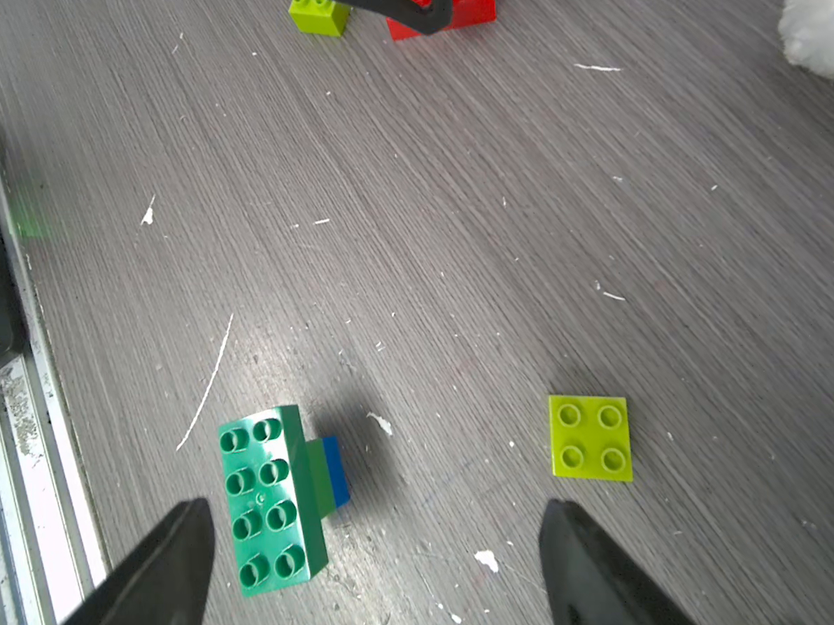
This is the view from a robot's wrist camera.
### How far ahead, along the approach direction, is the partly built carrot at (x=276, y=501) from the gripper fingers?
around 6.8 centimeters

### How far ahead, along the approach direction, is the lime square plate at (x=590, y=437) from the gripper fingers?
around 8.7 centimeters

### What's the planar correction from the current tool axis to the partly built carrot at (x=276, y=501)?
left 4.7 centimeters and down 8.2 centimeters

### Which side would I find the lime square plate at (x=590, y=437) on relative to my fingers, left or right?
right

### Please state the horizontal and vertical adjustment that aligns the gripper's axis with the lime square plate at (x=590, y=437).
right 8.6 centimeters and down 6.8 centimeters

